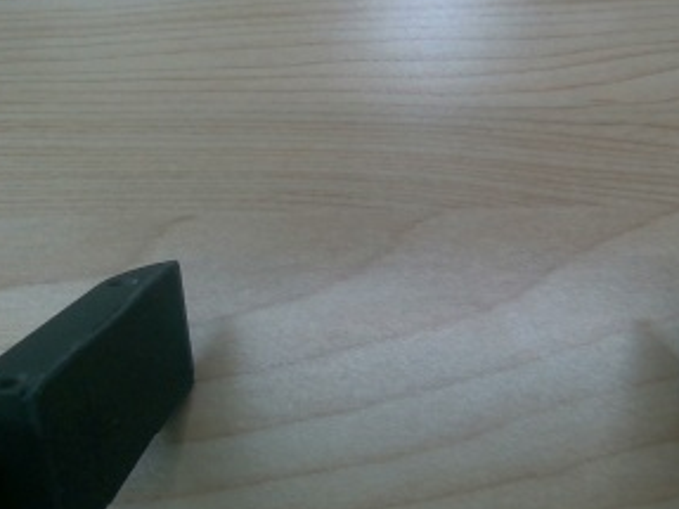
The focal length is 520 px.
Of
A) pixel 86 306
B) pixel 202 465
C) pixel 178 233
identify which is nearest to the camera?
pixel 86 306

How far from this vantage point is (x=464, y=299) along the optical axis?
101 millimetres

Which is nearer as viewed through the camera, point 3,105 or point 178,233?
point 178,233

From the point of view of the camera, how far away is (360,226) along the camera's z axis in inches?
4.34

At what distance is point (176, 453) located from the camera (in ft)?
0.308

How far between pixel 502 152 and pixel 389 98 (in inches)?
1.22

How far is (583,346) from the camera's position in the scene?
0.094 meters

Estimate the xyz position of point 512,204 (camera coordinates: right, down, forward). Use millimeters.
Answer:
(38, -11, 109)

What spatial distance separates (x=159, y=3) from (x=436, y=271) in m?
0.111

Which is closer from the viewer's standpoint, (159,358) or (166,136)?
(159,358)

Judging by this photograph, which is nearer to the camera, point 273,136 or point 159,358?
point 159,358

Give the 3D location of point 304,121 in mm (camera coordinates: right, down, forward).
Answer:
(-8, -32, 124)

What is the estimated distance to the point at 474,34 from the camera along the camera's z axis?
13.3cm

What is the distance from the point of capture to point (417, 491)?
0.284 feet

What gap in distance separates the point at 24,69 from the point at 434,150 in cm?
10.8

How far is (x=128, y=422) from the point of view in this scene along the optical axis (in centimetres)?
7.1

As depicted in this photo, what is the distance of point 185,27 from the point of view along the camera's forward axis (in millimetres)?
143

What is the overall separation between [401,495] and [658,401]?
0.050 m

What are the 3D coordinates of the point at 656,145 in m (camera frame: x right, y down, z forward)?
(0.074, -0.025, 0.112)

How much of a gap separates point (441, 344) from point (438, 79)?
0.068 metres

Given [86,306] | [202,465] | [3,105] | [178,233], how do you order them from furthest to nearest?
[3,105], [178,233], [202,465], [86,306]

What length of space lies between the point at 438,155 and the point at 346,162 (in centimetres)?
2.1

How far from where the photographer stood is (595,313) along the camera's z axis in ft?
0.317
